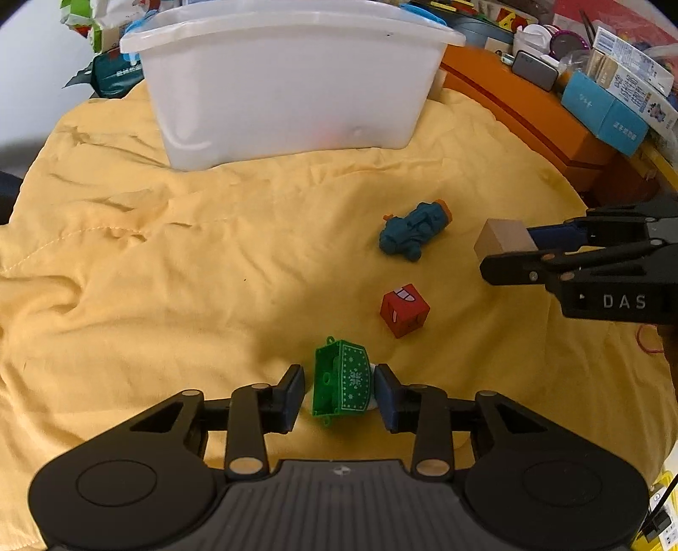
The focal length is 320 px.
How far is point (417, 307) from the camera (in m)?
0.176
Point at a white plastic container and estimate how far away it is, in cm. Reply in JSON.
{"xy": [288, 81], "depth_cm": 19.6}
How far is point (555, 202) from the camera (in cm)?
27.4
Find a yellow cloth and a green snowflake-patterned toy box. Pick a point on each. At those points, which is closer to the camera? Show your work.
Yellow cloth: at (170, 263), depth ≈ 18.4 cm
Green snowflake-patterned toy box: at (342, 380), depth ≈ 13.6 cm
Compare the depths: 13.6 < 18.4
Answer: green snowflake-patterned toy box
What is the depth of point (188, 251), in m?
0.190
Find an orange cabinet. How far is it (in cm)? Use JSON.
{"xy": [530, 106], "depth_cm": 30.4}
